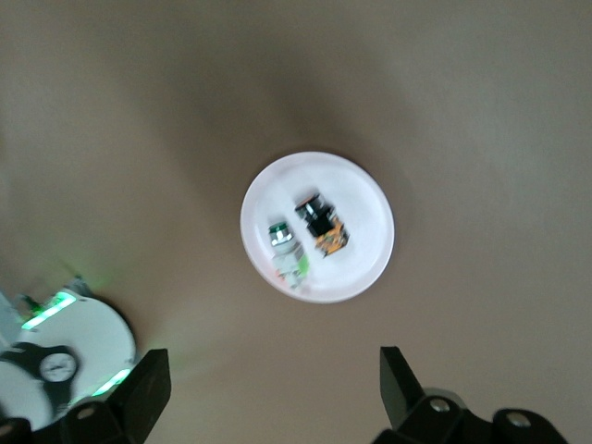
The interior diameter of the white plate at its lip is 173 mm.
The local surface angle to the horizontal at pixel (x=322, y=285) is 12°.
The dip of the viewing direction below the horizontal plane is 65°.
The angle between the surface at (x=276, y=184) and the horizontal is 14°.
